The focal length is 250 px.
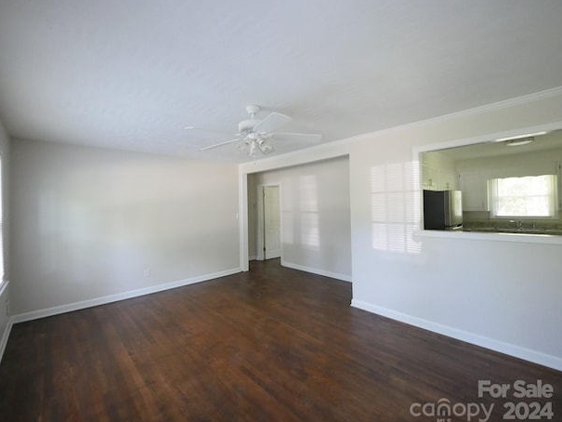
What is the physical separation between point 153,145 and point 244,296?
278 cm

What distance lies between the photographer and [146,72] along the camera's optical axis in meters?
1.75

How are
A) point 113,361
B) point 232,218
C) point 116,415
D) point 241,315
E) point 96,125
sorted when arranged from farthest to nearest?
point 232,218, point 241,315, point 96,125, point 113,361, point 116,415

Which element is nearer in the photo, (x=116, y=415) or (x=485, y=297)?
(x=116, y=415)

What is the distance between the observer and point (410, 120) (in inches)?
114

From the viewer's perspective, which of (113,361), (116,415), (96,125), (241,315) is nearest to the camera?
(116,415)

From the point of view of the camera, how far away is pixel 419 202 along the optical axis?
9.93 feet

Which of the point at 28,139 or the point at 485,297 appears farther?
the point at 28,139

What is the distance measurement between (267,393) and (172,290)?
10.2 feet

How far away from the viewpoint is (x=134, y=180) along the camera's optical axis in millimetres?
4202

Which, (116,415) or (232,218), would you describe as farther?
(232,218)

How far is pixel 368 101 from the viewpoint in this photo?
2.34 m

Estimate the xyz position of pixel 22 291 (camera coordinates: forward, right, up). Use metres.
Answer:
(3.28, -3.44, -1.07)

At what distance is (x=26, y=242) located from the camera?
331cm

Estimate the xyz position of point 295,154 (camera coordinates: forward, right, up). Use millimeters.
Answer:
(4376, 257, 979)

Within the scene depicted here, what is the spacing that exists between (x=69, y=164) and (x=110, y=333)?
2498mm

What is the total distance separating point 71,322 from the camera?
10.8 ft

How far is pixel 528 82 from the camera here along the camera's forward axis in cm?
204

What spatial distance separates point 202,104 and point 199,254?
11.0 feet

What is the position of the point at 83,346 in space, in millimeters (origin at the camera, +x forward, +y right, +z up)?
(2704, -2167, -1480)

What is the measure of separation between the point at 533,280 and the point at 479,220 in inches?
125

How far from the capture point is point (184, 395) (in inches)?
77.6

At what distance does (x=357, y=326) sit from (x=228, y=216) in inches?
136
